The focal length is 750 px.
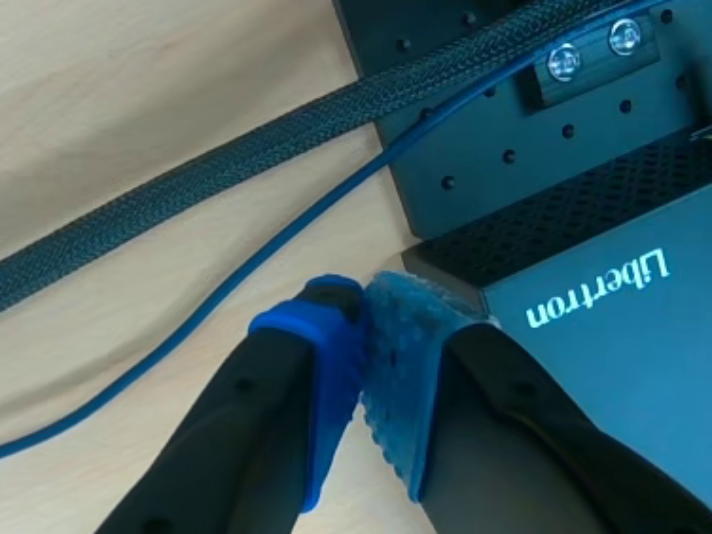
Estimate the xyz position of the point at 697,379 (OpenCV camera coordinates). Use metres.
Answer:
(0.129, 0.043, 0.292)

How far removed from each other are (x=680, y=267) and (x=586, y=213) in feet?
0.129

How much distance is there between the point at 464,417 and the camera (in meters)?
0.100

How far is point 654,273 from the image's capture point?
277mm

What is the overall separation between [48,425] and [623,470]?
0.267 m

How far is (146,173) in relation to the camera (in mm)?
293

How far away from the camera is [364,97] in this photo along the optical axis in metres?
0.272

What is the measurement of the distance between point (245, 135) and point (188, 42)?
4.9 cm

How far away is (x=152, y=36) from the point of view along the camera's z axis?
28.5 centimetres

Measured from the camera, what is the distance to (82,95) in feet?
0.921

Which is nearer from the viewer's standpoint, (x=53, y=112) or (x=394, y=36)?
(x=53, y=112)

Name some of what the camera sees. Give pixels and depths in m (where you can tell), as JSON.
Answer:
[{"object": "braided cable", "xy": [158, 220]}, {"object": "black box", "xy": [669, 343], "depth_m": 0.285}]

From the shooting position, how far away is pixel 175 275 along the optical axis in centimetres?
30.2

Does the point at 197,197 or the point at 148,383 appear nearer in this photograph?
the point at 197,197

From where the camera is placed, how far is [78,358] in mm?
296

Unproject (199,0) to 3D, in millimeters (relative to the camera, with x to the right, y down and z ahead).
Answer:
(-61, -104, 288)

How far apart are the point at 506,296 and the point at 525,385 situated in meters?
0.169

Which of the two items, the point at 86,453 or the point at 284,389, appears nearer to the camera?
the point at 284,389
